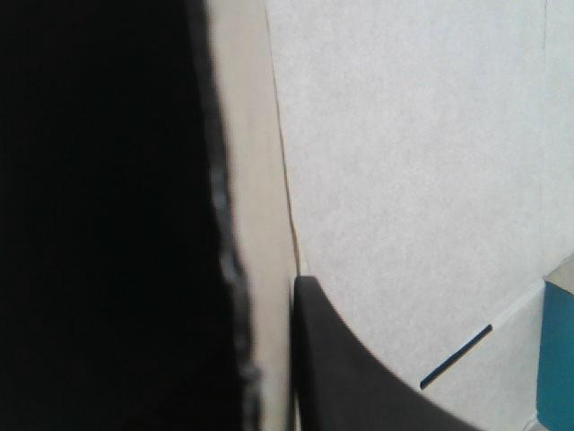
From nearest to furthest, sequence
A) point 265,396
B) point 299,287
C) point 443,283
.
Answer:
1. point 265,396
2. point 299,287
3. point 443,283

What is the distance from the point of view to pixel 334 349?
0.081 metres

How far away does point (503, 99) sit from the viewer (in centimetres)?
18.7

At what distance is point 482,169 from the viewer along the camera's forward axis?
0.620 feet

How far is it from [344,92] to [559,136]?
151mm

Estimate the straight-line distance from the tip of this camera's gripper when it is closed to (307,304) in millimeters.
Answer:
23

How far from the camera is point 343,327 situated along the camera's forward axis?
0.089m

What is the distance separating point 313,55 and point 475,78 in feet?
0.269

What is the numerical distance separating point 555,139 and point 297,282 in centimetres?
17.9

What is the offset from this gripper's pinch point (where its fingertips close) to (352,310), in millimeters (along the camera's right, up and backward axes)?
(23, -10, -37)

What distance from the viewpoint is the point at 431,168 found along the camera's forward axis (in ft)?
0.551

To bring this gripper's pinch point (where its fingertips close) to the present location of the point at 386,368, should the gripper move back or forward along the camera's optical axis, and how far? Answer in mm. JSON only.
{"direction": "back", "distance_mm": 45}

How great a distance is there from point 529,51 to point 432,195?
0.263 ft

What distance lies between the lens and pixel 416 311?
181 mm

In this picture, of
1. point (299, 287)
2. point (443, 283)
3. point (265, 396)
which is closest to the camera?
point (265, 396)

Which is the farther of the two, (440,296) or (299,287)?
(440,296)

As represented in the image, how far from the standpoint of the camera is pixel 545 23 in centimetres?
19.5

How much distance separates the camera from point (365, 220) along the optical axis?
0.152 metres

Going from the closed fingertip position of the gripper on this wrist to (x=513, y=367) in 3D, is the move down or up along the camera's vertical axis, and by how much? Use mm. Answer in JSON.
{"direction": "down", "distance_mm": 65}

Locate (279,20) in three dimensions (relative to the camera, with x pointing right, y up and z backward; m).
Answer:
(-0.001, 0.045, -0.116)

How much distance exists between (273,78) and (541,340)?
243 millimetres

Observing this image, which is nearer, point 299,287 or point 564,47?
point 299,287

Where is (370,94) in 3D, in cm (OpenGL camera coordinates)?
(2.8, 3.1, -14.1)

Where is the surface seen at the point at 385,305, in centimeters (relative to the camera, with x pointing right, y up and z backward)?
(3.8, -4.2, -16.8)

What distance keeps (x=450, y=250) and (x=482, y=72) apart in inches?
2.86

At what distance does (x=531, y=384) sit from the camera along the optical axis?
27.0 centimetres
